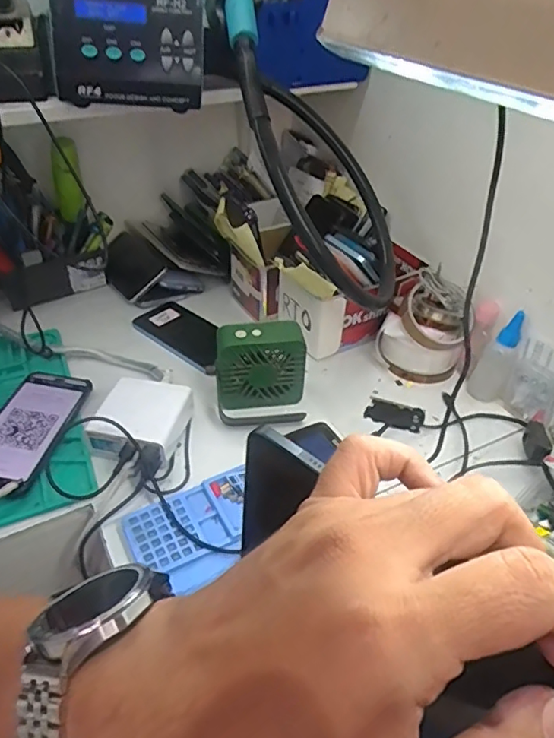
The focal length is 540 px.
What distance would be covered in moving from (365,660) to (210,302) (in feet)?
2.283

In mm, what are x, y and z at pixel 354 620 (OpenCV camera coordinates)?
(20, 64, 139)

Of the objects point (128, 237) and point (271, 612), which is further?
point (128, 237)

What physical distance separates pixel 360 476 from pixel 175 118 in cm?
64.1

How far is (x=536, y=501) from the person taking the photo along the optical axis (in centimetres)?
52.0

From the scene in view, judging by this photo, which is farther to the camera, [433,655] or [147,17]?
[147,17]

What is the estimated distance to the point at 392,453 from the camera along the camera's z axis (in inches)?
8.06

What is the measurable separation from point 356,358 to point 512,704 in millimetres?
559

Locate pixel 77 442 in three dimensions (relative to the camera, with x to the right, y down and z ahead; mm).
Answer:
(-213, 79, 575)

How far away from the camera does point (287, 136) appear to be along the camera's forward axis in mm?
908

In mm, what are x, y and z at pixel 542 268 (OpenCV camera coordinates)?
(281, -106, 576)

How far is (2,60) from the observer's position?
0.497 m

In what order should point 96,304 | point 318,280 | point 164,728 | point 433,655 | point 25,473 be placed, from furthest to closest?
point 96,304
point 318,280
point 25,473
point 164,728
point 433,655

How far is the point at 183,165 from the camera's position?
0.823 metres

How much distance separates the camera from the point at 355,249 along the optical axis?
65.1 cm

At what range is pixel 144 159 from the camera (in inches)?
29.66

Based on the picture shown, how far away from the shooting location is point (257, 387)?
1.989 feet

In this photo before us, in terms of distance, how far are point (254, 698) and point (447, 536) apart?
0.235 ft

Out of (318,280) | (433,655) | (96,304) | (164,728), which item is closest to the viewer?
(433,655)

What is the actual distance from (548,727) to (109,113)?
64.4 centimetres

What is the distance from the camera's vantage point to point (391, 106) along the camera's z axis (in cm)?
72.1

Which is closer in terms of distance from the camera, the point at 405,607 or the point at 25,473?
the point at 405,607

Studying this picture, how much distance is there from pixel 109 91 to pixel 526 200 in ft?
1.481
